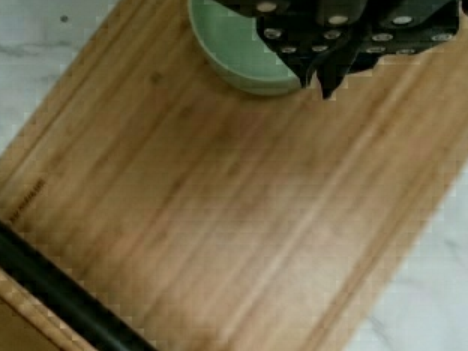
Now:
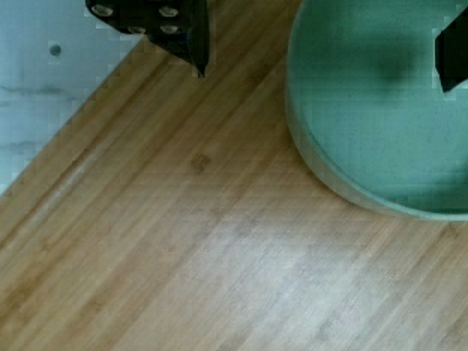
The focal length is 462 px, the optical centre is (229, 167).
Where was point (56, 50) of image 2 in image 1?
[64, 18]
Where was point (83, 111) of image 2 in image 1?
[84, 52]
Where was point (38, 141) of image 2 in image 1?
[58, 75]
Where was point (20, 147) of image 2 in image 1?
[46, 80]
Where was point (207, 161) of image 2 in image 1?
[160, 76]
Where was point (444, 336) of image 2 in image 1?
[301, 165]
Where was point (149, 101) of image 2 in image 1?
[123, 43]
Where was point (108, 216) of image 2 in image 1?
[103, 112]
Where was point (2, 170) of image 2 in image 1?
[37, 94]
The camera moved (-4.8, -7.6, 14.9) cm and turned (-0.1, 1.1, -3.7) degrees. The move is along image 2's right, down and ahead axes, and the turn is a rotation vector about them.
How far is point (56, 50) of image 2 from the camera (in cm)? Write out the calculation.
Same point in image 1: (64, 18)
Lens distortion: small
With the camera's turn undone = (64, 18) rotated by (0.1, -1.1, 3.7) degrees = (64, 5)
Parallax in y = 5 - 50 = -45 px
Pixels from centre = 5 - 167 = -162 px
Depth = (focal length * move down - pixels from centre * move ahead) / parallax = (462 * (-7.6) - (-162) * 14.9) / (-45) = (-3511.2 - (-2413.8)) / (-45) = -1097.4 / (-45) = 24.4 cm
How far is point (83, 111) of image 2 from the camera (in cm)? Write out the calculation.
Same point in image 1: (84, 52)
Lens distortion: small
With the camera's turn undone = (84, 52) rotated by (0.1, -1.1, 3.7) degrees = (82, 41)
Parallax in y = 41 - 111 = -70 px
Pixels from centre = 41 - 167 = -126 px
Depth = (focal length * move down - pixels from centre * move ahead) / parallax = (462 * (-7.6) - (-126) * 14.9) / (-70) = (-3511.2 - (-1877.4)) / (-70) = -1633.8 / (-70) = 23.3 cm
